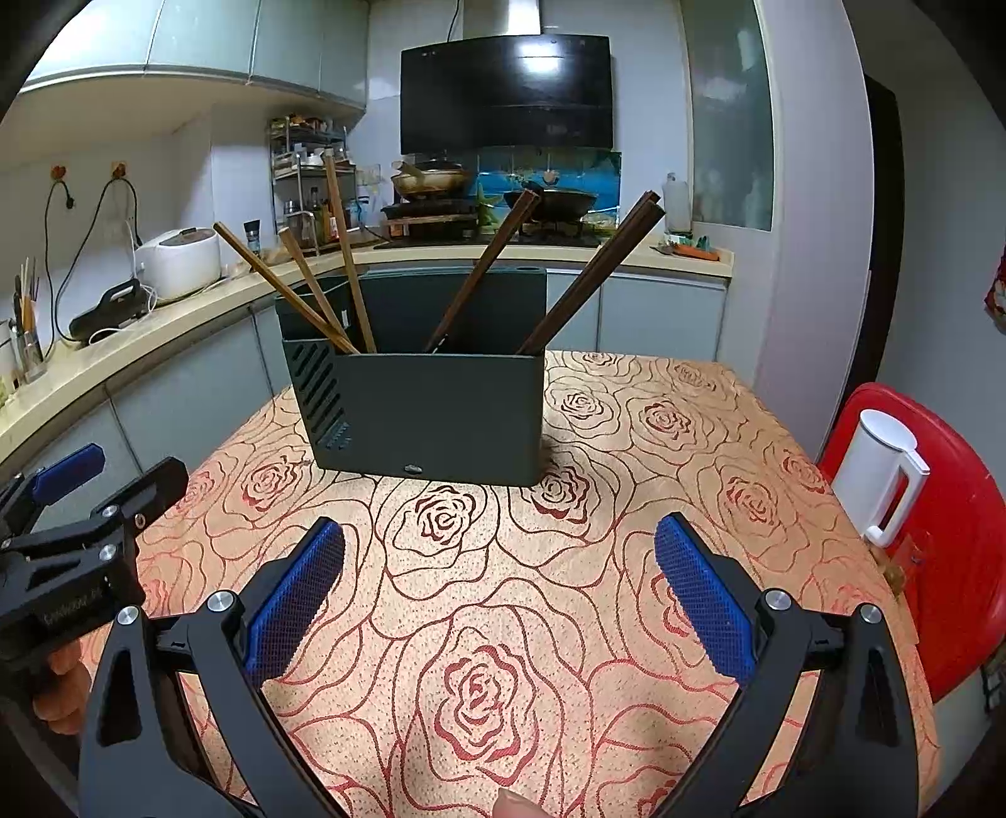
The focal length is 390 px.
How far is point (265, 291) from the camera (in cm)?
79.2
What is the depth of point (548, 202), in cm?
107.1
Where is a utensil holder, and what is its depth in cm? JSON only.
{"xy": [456, 413], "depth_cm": 28.4}
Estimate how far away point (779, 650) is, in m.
0.049
